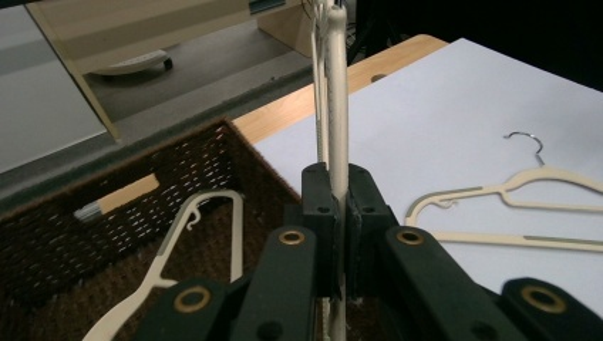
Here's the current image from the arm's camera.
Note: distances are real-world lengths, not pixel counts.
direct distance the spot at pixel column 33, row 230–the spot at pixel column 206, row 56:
182 centimetres
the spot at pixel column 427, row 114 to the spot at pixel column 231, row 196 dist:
36 centimetres
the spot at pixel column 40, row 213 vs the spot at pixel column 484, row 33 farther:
the spot at pixel column 484, row 33
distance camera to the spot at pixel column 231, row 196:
39 centimetres
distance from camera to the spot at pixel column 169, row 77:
173 centimetres
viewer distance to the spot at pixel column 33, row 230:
28 centimetres
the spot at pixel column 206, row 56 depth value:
189 centimetres
